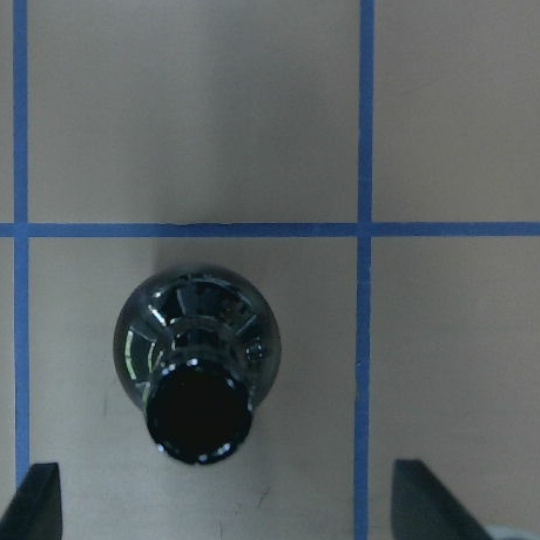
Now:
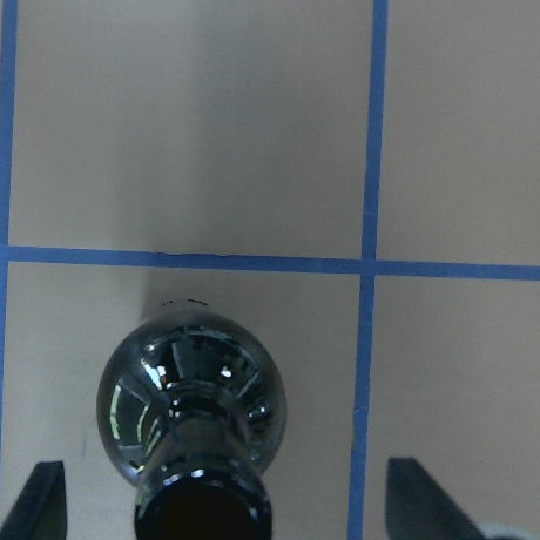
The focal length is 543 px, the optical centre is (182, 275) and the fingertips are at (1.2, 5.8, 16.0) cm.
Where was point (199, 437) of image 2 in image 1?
[196, 345]
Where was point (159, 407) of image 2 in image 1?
[164, 342]
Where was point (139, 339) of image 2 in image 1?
[147, 289]
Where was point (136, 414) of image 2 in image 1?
[146, 351]
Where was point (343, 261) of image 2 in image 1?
[340, 224]
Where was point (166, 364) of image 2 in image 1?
[171, 305]
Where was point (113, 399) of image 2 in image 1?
[126, 343]
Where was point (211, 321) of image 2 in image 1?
[213, 270]
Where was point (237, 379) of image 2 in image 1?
[237, 320]
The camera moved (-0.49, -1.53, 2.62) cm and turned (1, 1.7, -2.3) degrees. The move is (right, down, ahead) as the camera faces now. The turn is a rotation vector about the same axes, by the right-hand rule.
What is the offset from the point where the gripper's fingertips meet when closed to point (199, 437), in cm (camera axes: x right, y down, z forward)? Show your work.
Match in image 1: (196, 345)
Lens distortion: small
Corrected for the turn = (196, 345) rotated by (-1, -1.7, 2.3) degrees = (177, 355)
Parallax in y = 355 - 437 = -82 px
Pixels from centre = 355 - 275 = 80 px
Depth = (focal length · move down - pixels from centre · move ahead) / parallax = (543 · (-1.53) - 80 · 2.62) / (-82) = (-830.79 - 209.6) / (-82) = -1040.39 / (-82) = 12.7 cm
Right of the camera = (x - centre x) · depth / focal length = (199 - 182) · 12.7 / 543 = 0.4 cm
Down from the camera = (y - centre y) · depth / focal length = (437 - 275) · 12.7 / 543 = 3.8 cm
Offset = (right, down, depth) - fingertips = (0.4, 3.8, 12.7) - (1.2, 5.8, 16.0) = (-0.8, -2.0, -3.3) cm
Would the fingertips close on that exact spot? no
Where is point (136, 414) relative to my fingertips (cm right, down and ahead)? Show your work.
Match in image 1: (146, 351)
Lens distortion: small
Corrected for the turn = (146, 351) rotated by (-1, -1.7, 2.3) degrees = (126, 359)
Parallax in y = 359 - 414 = -55 px
Pixels from centre = 359 - 275 = 84 px
Depth = (focal length · move down - pixels from centre · move ahead) / parallax = (543 · (-1.53) - 84 · 2.62) / (-55) = (-830.79 - 220.08) / (-55) = -1050.87 / (-55) = 19.1 cm
Right of the camera = (x - centre x) · depth / focal length = (136 - 182) · 19.1 / 543 = -1.6 cm
Down from the camera = (y - centre y) · depth / focal length = (414 - 275) · 19.1 / 543 = 4.9 cm
Offset = (right, down, depth) - fingertips = (-1.6, 4.9, 19.1) - (1.2, 5.8, 16.0) = (-2.8, -0.9, 3.1) cm
Would the fingertips close on that exact spot? no
